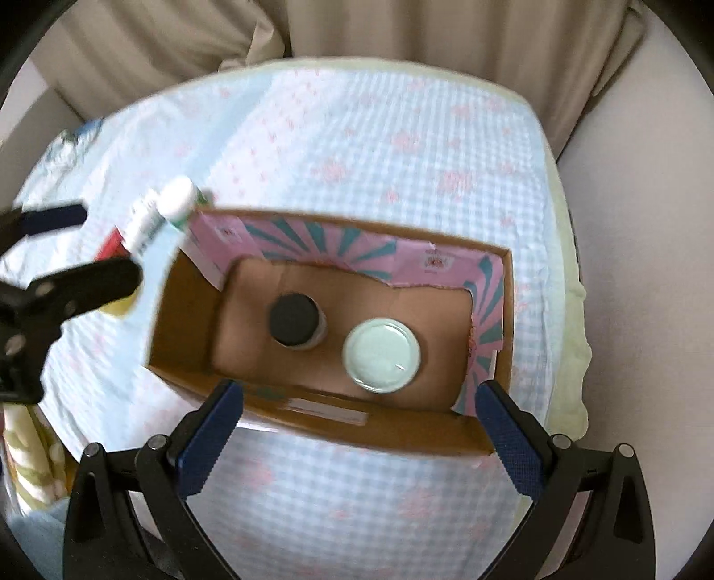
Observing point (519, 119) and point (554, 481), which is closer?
point (554, 481)

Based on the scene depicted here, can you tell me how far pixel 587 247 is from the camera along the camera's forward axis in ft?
1.481

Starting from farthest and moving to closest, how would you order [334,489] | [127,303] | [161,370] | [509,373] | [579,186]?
1. [579,186]
2. [127,303]
3. [334,489]
4. [161,370]
5. [509,373]

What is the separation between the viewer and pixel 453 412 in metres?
0.255

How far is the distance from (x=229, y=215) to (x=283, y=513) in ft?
1.055

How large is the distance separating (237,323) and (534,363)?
13.71 inches

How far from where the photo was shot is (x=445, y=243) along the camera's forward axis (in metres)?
0.215

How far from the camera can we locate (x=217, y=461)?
253 mm

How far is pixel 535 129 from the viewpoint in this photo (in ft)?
1.169

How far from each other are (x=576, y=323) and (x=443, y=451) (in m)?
0.287

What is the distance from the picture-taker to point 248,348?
0.290 metres

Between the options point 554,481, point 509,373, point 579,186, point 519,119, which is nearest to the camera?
point 554,481

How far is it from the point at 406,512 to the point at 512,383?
0.184 meters

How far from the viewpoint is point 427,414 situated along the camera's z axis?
24.7cm

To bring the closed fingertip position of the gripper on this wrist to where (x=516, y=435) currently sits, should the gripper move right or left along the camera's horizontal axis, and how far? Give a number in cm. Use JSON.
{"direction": "right", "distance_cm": 5.2}

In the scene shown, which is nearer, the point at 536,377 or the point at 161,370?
the point at 161,370

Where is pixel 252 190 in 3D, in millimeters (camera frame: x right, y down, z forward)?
(-153, -167, 355)

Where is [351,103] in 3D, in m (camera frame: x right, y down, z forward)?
(-0.010, -0.361, 0.392)

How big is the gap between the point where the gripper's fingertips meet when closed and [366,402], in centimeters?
15.1

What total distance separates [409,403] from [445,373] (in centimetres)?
4.9

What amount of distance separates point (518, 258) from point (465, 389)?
179 mm

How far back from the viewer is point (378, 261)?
261 mm

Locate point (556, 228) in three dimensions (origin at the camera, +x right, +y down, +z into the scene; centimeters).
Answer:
(28.7, -11.0, 30.6)

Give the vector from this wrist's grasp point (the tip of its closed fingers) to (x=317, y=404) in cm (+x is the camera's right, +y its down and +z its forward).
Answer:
(-3.6, 5.2, 10.2)

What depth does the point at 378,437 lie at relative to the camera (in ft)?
0.587

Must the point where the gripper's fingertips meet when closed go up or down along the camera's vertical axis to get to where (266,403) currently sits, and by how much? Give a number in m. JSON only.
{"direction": "down", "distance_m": 0.044}

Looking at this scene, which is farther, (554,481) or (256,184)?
(256,184)
